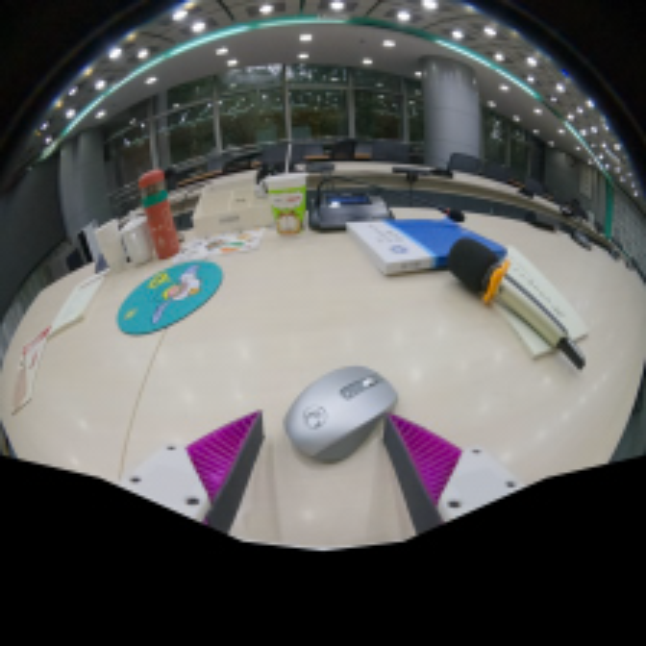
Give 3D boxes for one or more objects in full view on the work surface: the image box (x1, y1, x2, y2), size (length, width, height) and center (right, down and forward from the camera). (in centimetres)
silver computer mouse: [286, 366, 398, 461], [8.7, 5.7, 3.3], [1.4, 7.4, 19.3] cm

